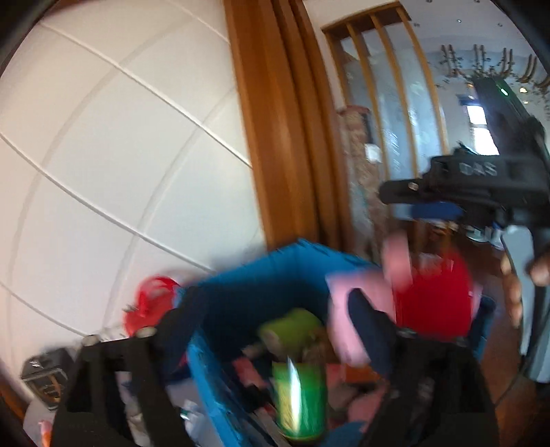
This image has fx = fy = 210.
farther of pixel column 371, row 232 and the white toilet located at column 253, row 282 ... Not in the image
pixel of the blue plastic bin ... column 261, row 279
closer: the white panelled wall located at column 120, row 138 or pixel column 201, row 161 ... The white panelled wall located at column 120, row 138
